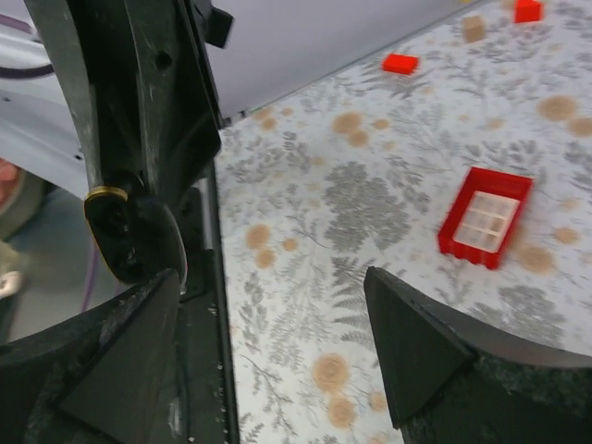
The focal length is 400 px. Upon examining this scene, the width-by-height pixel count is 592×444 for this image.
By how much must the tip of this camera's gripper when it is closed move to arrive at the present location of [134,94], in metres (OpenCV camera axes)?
(-0.070, -0.083, 0.044)

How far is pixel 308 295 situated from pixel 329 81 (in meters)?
0.381

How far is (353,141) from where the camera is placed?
0.590 metres

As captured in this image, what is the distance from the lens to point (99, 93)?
0.191 m

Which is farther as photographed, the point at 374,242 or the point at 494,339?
the point at 374,242

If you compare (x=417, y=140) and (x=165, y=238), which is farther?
(x=417, y=140)

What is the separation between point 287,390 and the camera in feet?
1.427

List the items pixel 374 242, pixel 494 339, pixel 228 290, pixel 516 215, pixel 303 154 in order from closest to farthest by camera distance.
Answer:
pixel 494 339, pixel 516 215, pixel 374 242, pixel 228 290, pixel 303 154

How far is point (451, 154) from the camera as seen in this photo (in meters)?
0.516

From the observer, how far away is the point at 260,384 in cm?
45.0

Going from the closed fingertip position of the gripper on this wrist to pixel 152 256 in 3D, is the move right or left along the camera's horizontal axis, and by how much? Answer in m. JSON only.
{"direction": "left", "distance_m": 0.051}

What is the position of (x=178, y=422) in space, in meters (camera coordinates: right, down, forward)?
(-0.139, 0.236, 0.459)

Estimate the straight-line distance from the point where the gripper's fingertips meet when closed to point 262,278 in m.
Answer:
0.381

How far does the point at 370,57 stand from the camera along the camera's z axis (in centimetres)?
67.3

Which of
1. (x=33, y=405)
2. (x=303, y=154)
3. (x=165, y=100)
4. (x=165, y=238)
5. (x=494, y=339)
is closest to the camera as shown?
(x=33, y=405)

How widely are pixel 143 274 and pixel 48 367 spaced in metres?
0.108

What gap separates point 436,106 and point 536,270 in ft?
0.868

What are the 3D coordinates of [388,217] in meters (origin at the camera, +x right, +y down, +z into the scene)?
(0.114, -0.005, 0.502)

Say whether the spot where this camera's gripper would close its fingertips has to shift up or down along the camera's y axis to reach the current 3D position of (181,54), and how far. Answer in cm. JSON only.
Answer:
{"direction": "up", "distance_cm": 10.6}

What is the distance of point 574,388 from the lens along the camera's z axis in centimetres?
4.7

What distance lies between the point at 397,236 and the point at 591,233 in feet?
0.616

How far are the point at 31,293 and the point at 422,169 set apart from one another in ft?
2.251

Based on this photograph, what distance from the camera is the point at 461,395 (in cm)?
7.4

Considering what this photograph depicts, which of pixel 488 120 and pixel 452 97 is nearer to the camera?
pixel 488 120

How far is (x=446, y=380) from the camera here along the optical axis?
3.17 inches

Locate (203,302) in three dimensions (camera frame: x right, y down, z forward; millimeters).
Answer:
(-125, 110, 536)

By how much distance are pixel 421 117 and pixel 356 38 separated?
0.264m
